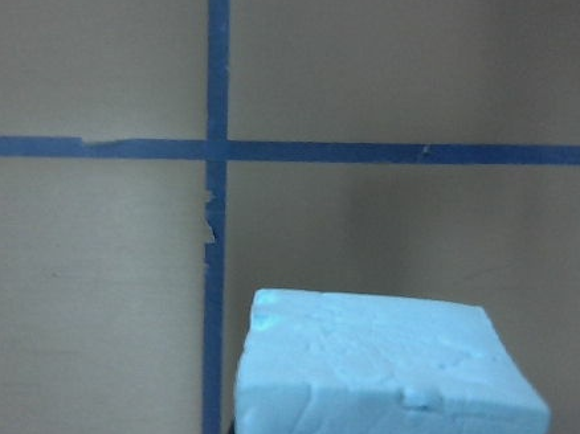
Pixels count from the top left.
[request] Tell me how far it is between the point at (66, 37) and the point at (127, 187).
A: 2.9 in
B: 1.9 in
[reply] A
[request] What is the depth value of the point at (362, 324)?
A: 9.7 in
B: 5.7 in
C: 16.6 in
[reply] B
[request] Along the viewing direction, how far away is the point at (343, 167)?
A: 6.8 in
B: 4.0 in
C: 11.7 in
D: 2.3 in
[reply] C
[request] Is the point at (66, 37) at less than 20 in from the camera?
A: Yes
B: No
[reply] A
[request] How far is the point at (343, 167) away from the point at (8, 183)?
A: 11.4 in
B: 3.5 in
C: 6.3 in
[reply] C
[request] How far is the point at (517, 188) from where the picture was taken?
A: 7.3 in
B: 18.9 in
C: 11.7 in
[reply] C
